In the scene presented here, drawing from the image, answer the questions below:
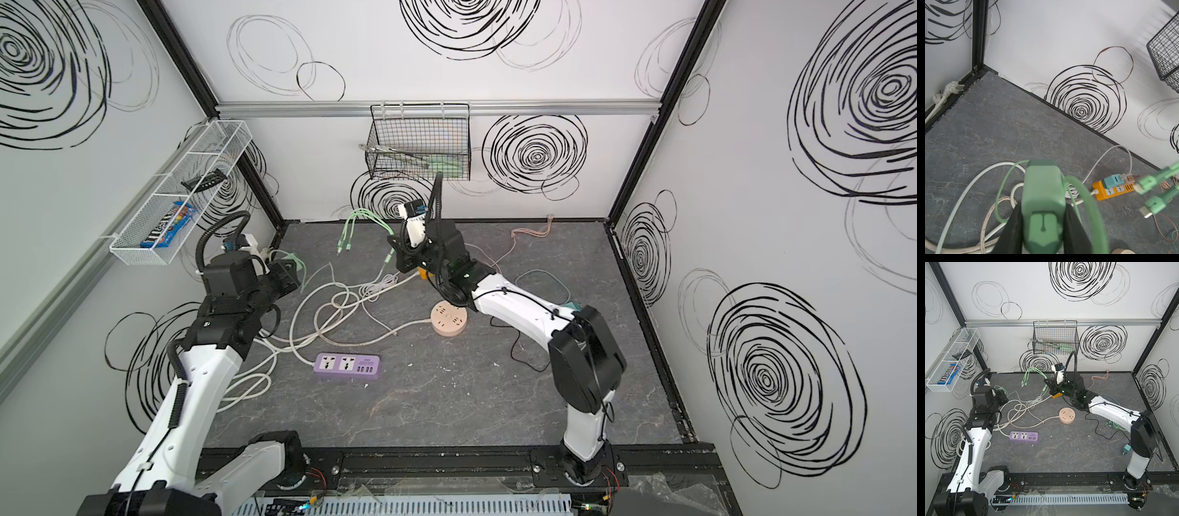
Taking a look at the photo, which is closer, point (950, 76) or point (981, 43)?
point (950, 76)

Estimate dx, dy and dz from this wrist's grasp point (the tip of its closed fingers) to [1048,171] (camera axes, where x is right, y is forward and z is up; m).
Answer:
(0.004, 0.006, 0.023)

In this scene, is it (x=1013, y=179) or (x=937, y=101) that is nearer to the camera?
(x=1013, y=179)

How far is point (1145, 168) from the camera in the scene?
0.63 metres

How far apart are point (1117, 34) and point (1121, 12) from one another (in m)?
0.05

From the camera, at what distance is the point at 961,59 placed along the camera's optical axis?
1.412 ft

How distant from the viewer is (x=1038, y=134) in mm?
458

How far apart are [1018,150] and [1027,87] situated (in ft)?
0.89

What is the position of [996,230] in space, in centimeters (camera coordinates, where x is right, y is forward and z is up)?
(-11.3, 27.7, -19.5)

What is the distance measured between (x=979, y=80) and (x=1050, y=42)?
0.26 m

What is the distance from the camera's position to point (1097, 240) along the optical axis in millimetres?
62

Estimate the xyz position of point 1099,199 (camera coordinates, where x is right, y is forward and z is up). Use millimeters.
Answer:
(141, 431, -203)

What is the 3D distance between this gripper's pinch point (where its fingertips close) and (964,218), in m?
0.27

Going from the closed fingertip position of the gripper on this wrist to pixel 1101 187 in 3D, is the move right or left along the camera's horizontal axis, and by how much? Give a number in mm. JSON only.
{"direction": "right", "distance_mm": 151}

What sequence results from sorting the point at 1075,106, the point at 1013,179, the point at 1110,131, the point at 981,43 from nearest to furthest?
the point at 1013,179
the point at 981,43
the point at 1075,106
the point at 1110,131

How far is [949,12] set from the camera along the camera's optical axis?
0.32 m

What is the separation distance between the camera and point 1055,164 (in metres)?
0.11

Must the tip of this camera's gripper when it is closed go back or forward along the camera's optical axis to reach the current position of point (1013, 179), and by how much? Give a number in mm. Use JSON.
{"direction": "forward", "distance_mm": 257}

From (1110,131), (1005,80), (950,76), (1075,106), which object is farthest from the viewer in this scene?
(1110,131)

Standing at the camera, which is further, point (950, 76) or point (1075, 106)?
point (1075, 106)

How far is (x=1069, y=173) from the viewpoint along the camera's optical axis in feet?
1.44

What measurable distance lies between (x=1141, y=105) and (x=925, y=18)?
0.64 meters

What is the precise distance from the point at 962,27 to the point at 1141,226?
2.522 feet

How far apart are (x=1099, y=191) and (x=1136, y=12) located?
1.492 feet

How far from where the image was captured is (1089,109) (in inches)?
23.03

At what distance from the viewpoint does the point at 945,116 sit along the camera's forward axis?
0.35 metres

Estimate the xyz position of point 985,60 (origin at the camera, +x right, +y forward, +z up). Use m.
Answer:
(-0.254, 0.527, 0.236)
